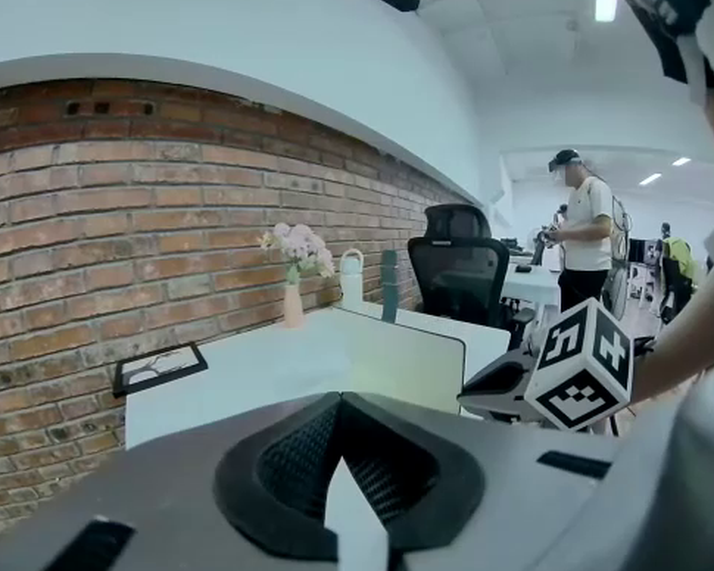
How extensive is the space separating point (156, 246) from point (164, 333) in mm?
215

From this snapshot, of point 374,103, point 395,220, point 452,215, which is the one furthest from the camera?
point 395,220

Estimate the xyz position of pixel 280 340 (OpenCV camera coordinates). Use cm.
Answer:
(-20.2, 14.7, 55.8)

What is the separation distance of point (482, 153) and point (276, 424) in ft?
10.890

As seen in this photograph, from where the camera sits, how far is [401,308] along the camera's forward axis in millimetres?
1307

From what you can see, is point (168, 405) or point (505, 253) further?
point (505, 253)

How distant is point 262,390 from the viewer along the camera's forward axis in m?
0.358

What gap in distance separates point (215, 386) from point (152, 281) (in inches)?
11.74

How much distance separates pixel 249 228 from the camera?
58.3cm

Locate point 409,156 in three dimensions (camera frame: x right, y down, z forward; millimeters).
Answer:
(277, -656, 1030)

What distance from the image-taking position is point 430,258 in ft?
3.377

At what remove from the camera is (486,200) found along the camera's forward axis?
8.118 ft

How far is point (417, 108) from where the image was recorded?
101.2cm

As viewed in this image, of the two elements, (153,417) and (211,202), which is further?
(211,202)

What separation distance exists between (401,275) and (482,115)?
2731mm

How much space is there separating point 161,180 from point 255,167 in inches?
10.46

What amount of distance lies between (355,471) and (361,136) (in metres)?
0.979

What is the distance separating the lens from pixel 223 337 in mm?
553

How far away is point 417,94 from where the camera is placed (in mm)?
1008

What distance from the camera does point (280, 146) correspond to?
2.014 ft

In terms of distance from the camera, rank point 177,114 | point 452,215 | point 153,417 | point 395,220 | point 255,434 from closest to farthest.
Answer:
point 255,434 < point 153,417 < point 177,114 < point 452,215 < point 395,220

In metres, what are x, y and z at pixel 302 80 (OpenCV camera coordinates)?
(-0.145, -0.586, 0.483)
